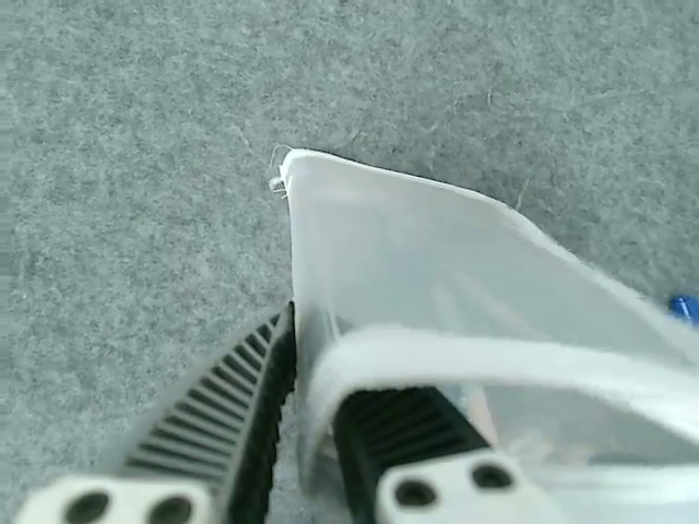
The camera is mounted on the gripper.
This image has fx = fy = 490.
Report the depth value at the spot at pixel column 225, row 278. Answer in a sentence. Looking through the camera, the spot at pixel column 225, row 278 is about 286mm away.
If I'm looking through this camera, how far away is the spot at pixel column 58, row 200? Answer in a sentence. The depth at the spot at pixel column 58, row 200 is 281mm.
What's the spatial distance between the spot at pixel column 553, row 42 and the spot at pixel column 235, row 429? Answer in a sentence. The spot at pixel column 553, row 42 and the spot at pixel column 235, row 429 sit about 360mm from each other.
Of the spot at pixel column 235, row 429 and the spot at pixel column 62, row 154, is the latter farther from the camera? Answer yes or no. Yes
